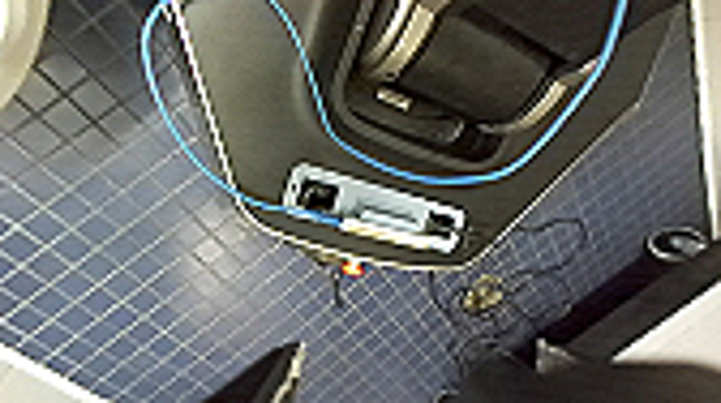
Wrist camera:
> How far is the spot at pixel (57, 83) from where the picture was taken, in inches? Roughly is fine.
22 inches
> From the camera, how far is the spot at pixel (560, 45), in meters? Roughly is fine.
0.31 meters
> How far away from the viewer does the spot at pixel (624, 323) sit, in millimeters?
1002 millimeters
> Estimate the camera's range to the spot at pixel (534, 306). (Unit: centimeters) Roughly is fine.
115 centimeters
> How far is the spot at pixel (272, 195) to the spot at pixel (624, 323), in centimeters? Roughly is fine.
105 centimeters
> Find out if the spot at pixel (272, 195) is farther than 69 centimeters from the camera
nope
